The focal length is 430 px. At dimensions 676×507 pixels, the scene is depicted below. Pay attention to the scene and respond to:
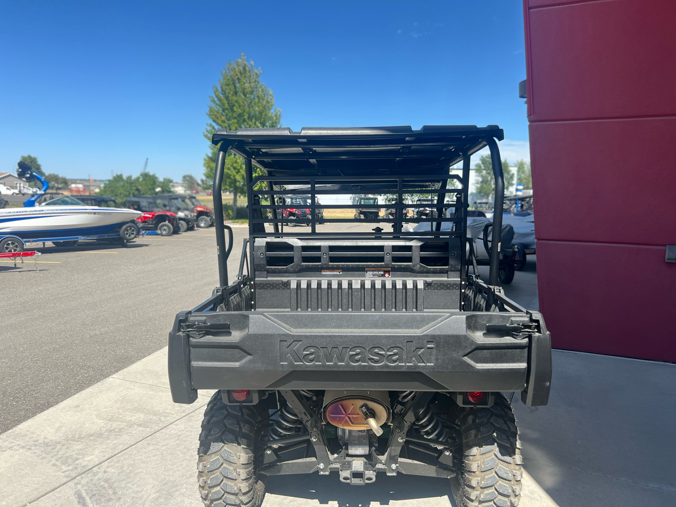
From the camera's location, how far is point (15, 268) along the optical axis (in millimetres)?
11133

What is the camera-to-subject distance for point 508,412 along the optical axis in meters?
2.38

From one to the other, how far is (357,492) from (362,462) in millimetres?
600

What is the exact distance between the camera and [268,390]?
215 cm

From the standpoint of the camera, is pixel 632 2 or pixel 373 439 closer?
pixel 373 439

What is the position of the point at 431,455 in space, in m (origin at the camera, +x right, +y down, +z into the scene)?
(0.54, 1.17, 2.51)

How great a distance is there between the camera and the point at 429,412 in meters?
2.52

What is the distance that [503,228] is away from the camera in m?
10.1

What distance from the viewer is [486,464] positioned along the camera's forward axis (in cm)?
231

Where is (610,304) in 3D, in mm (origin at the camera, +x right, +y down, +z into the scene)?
(3208, 603, 5105)

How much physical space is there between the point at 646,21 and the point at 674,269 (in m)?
2.67

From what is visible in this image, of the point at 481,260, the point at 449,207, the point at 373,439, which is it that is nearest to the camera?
the point at 373,439

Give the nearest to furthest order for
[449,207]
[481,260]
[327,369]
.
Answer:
[327,369]
[449,207]
[481,260]

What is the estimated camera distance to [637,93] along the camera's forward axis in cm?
468

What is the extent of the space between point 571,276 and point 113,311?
686cm

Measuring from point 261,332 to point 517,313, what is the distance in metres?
1.24

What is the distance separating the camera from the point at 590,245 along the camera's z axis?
16.7 ft

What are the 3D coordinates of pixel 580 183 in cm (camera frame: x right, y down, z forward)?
(279, -81, 500)

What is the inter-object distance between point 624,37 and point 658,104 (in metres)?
0.82

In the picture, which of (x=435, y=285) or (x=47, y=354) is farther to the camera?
(x=47, y=354)

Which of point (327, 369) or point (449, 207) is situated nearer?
point (327, 369)

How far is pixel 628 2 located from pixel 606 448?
4496mm

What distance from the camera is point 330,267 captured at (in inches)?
111
